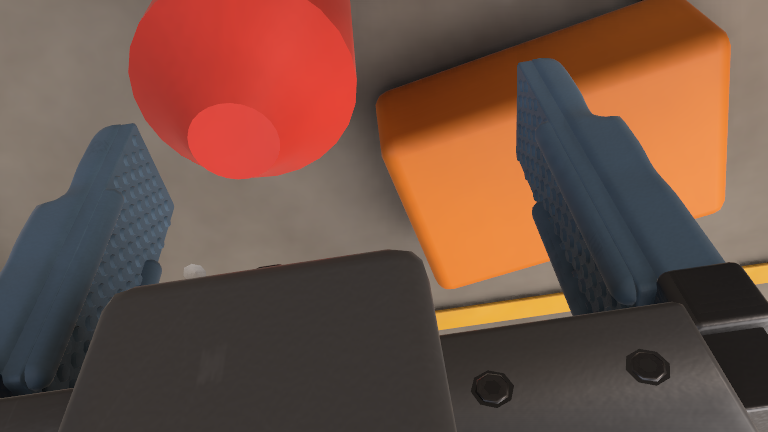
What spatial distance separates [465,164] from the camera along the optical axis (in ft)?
1.269

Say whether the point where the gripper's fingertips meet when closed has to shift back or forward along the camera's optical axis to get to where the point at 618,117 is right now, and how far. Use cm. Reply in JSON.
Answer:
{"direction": "back", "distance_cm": 3.4}

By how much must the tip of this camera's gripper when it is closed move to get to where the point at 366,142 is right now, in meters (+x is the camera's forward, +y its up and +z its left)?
(0.309, 0.037, 0.001)

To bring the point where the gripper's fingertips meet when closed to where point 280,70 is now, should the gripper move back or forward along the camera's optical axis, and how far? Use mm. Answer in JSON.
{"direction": "forward", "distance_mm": 56}

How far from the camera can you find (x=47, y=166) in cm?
45.8

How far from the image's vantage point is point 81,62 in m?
0.406

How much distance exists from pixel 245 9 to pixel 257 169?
5.7 cm

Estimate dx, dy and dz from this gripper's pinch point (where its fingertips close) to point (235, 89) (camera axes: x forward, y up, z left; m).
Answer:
(0.047, 0.023, 0.038)

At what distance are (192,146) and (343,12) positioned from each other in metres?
0.092

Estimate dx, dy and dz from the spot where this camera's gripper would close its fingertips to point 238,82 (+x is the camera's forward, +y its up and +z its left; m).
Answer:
(0.048, 0.025, 0.037)

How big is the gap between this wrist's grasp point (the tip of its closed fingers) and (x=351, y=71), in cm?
9.1

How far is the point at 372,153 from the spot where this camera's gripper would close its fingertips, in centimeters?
31.7

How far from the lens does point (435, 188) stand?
0.398 metres

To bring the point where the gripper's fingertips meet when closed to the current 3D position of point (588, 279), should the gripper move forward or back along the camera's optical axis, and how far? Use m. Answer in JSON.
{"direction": "back", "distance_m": 0.045}

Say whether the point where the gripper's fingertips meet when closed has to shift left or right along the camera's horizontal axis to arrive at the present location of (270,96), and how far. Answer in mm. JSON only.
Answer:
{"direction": "left", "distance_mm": 27}

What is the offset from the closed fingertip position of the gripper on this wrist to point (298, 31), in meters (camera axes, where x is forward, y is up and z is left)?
(0.062, 0.047, 0.018)

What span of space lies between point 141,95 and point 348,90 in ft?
0.265

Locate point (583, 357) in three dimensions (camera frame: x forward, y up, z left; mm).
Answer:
(70, -17, -23)

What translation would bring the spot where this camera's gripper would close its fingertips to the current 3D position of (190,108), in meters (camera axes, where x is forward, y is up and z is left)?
(0.049, 0.017, 0.054)

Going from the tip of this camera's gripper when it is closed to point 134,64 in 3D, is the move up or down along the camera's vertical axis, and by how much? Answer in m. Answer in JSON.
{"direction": "up", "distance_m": 0.038}
